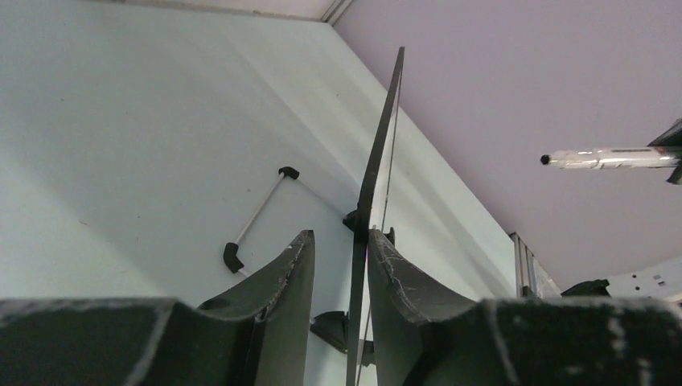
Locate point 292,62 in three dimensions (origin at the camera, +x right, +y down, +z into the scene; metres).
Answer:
(-0.087, -0.222, 0.585)

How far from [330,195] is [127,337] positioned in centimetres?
41.3

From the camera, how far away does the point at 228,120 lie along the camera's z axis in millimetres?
392

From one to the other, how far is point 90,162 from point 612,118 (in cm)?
89.6

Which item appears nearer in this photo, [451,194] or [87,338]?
[87,338]

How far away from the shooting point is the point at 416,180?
661 mm

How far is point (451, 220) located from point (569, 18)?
0.47 metres

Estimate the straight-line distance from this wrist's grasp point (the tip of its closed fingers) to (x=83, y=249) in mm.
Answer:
185

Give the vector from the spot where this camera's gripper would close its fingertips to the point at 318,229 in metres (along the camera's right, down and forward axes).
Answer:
(-0.026, 0.022, 0.244)

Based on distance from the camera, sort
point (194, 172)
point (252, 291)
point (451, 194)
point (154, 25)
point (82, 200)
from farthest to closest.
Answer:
point (451, 194) → point (154, 25) → point (194, 172) → point (82, 200) → point (252, 291)

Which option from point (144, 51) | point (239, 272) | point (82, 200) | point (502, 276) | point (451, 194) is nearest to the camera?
point (82, 200)

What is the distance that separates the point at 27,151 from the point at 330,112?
1.332 feet

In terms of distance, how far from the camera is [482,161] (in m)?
0.85

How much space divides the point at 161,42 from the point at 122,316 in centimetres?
44.0

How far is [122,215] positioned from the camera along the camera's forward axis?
0.25 m

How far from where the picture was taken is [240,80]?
0.45 meters

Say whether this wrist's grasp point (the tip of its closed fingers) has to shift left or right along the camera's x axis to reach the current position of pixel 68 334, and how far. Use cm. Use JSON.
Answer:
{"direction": "left", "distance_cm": 2.4}

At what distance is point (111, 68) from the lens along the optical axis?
12.59 inches

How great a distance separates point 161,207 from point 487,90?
74.3cm

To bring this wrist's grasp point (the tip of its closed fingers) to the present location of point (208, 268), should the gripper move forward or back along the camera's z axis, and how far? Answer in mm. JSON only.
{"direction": "forward", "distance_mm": 127}

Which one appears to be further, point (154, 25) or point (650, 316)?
point (154, 25)

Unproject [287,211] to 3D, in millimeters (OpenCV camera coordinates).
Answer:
(-60, 19, 374)

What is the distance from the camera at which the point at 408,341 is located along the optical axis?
5.5cm

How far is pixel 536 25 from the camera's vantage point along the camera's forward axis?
27.91 inches

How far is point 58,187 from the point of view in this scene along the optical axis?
23.4cm

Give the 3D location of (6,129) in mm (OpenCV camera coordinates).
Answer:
(-228, -44, 232)
